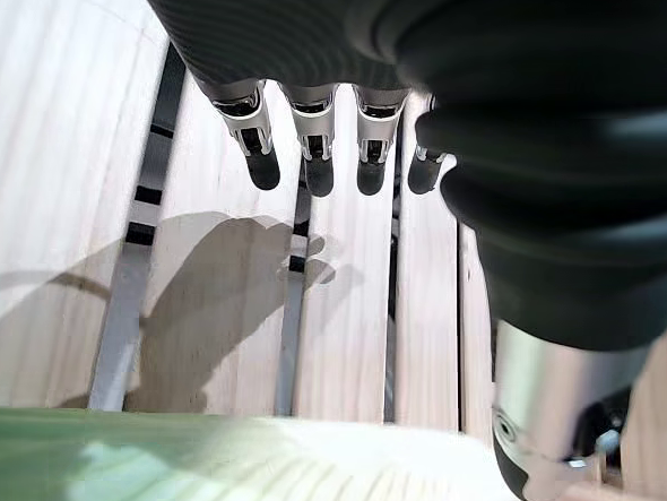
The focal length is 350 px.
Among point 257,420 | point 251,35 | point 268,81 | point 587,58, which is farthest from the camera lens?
point 268,81

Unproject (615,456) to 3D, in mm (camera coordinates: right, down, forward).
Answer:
(192, 140, 230)

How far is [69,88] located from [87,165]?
2.9 centimetres

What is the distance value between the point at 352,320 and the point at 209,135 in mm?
122

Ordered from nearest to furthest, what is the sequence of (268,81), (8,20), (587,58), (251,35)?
(587,58)
(251,35)
(8,20)
(268,81)

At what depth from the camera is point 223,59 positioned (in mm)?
82

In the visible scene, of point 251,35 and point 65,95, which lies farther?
point 65,95

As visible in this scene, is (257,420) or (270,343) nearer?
(257,420)

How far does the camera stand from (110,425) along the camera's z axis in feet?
0.267

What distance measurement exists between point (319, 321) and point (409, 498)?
0.100 m

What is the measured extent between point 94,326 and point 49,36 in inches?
4.18

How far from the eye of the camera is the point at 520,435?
7.2 centimetres

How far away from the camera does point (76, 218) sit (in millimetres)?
133

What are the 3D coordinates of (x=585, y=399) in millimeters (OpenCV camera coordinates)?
(45, 27, 61)

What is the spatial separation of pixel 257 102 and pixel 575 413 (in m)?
0.122

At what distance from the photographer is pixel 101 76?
0.146 m

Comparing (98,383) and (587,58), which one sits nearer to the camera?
(587,58)

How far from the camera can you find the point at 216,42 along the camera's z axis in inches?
2.98

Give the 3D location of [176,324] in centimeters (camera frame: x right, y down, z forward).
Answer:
(-6.5, 3.1, 15.1)

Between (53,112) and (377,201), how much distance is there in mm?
159

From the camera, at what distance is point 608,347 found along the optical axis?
55 millimetres

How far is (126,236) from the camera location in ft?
0.482

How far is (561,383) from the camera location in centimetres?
6.1
